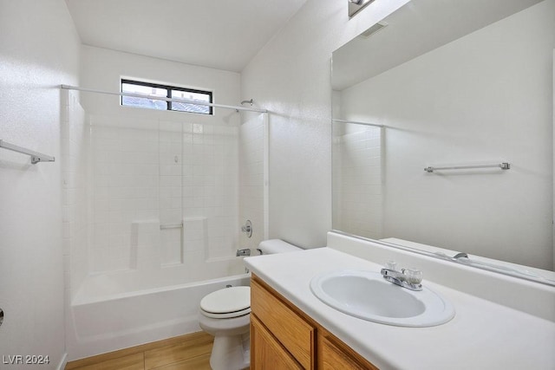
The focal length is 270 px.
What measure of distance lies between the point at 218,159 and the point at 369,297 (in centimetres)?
251

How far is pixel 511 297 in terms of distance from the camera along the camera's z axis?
0.82 m

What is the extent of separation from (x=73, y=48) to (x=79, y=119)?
22.6 inches

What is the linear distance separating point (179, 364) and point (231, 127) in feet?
7.88

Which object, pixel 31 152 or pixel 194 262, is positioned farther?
pixel 194 262

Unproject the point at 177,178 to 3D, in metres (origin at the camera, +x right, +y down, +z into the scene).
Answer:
(-1.11, -0.08, 3.01)

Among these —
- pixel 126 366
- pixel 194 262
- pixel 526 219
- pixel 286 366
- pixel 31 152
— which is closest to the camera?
pixel 526 219

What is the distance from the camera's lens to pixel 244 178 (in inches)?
123

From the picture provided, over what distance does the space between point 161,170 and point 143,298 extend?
1.41m

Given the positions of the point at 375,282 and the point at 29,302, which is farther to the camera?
the point at 29,302

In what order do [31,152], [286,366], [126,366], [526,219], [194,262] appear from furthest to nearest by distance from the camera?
[194,262] > [126,366] > [31,152] > [286,366] > [526,219]

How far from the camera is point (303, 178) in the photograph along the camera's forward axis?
203 centimetres

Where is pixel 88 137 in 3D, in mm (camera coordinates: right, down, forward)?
(-1832, -463, 2631)

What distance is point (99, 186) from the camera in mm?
2686

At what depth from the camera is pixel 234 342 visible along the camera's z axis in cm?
177

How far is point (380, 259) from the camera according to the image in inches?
50.0

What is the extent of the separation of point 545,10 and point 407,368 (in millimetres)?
1039

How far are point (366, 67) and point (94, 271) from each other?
9.60 ft

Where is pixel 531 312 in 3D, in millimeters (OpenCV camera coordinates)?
(727, 365, 776)

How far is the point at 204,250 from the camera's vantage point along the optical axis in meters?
3.05

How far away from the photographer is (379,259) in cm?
127

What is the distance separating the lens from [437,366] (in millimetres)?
551

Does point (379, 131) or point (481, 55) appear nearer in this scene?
point (481, 55)
